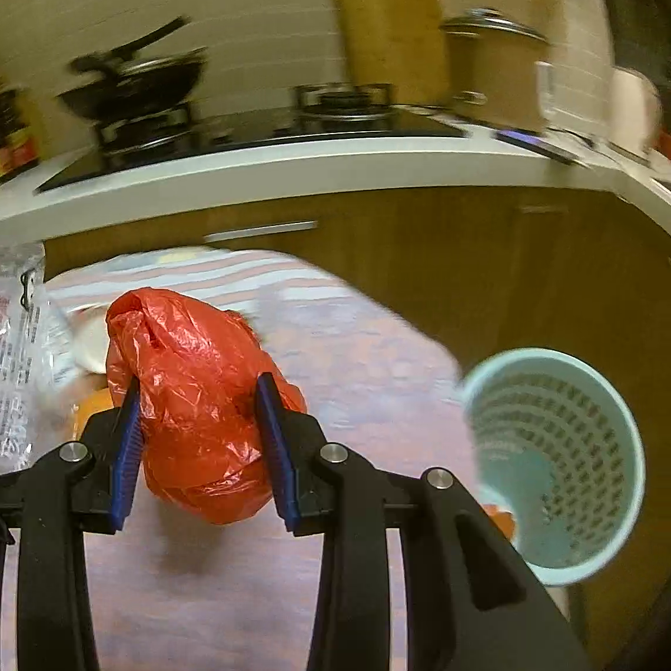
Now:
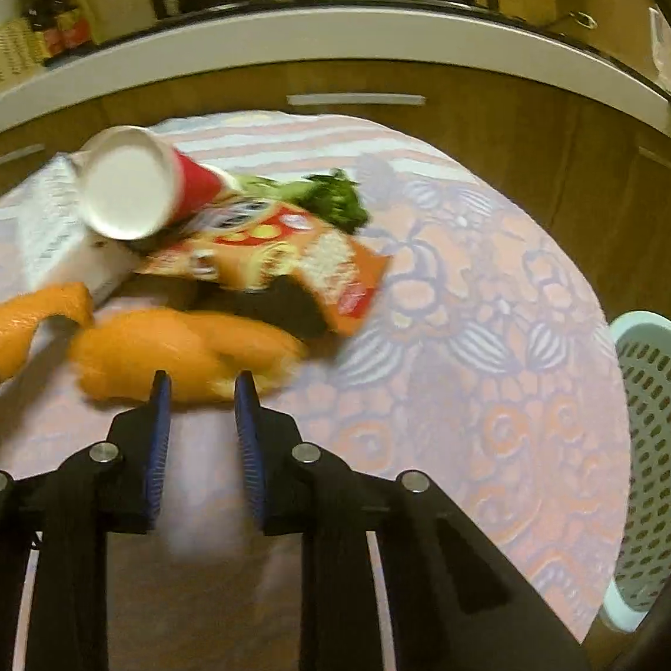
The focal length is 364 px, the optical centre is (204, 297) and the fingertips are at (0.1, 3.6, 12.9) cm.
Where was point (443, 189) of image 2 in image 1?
[319, 307]
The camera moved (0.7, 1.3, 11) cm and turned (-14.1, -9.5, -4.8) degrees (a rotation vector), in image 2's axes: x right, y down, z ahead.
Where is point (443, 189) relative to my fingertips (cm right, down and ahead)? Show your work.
Same point in image 1: (319, 307)
Lens distortion: too large to triangulate
Depth ≈ 19.4 cm
Right of the camera ≈ 15.7 cm
Down from the camera ≈ -7.1 cm
Offset = (right, down, depth) − fingertips = (15.7, -7.1, 19.4) − (0.1, 3.6, 12.9) = (15.6, -10.7, 6.5) cm
Would closing now pinch that exact spot? no
